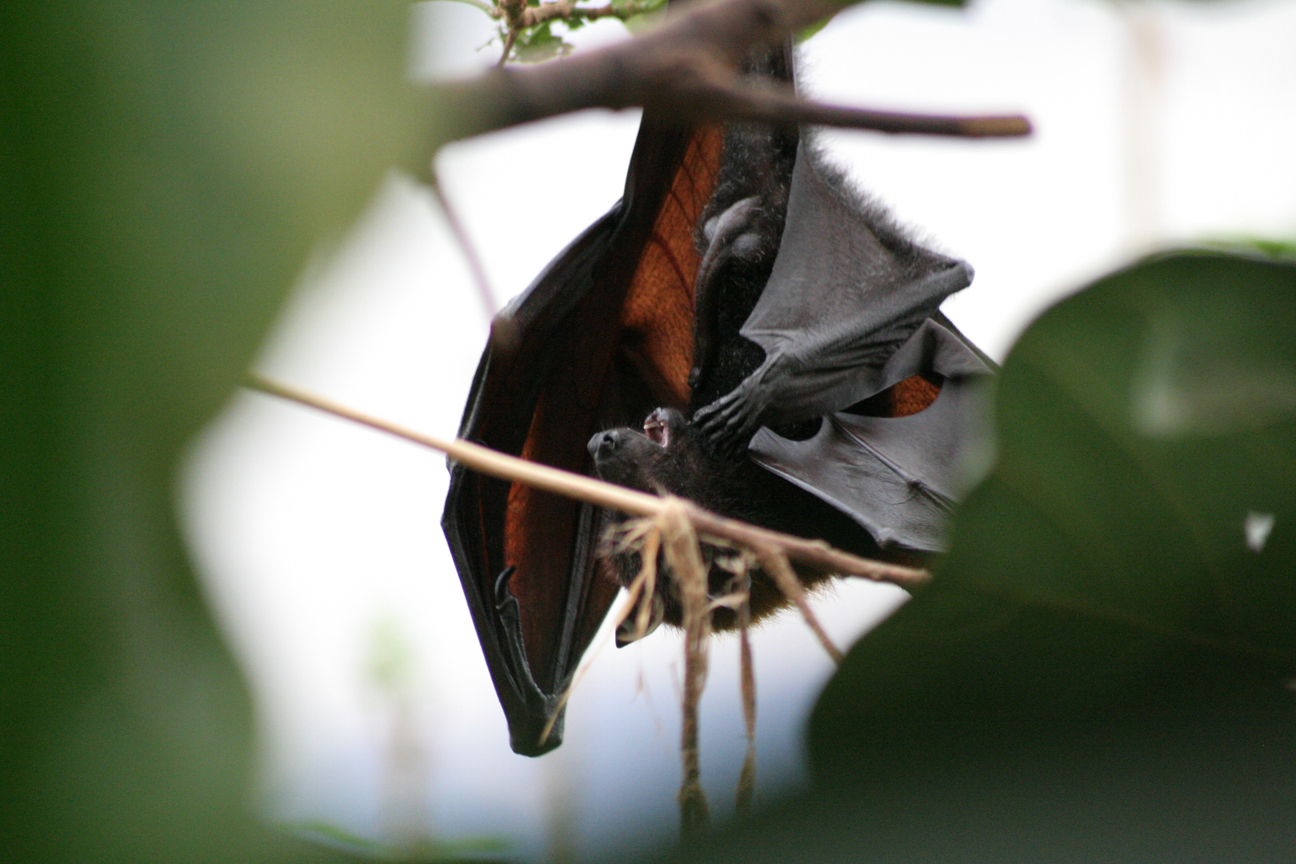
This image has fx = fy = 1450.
How long is the dry grass stalk at pixel <694, 652> at its longest point? A rough figure will do. Spell it out.
Twelve centimetres
Does the dry grass stalk at pixel <694, 652> surpass 2 centimetres in width? True or false?
False
Report the longest visible dimension of the thin twig at pixel <614, 495>. A rough figure will do. Spell it out.
Twenty-five centimetres
